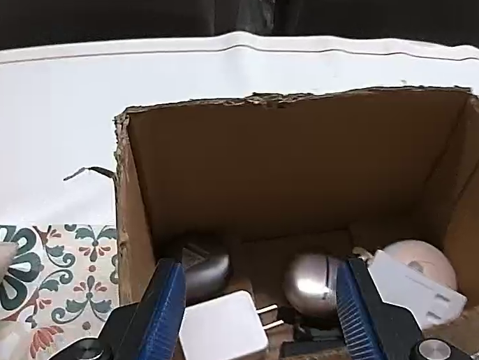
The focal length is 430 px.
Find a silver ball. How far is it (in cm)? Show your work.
Position in the image: (311, 284)
Endpoints: (308, 316), (311, 253)
Apparent size = sqrt((311 - 308)^2 + (316 - 253)^2) = 63 px
True size ≈ 4.5 cm
Depth = focal length * true size / apparent size = 430 * 4.5 / 63 = 30.7 cm
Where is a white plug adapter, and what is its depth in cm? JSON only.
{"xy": [222, 330], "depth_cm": 25.9}
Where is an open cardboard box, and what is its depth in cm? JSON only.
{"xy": [301, 169], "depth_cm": 28.9}
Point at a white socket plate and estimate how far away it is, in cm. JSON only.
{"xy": [416, 293], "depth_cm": 26.8}
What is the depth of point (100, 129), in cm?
42.9
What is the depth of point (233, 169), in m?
0.275
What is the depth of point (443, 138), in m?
0.296
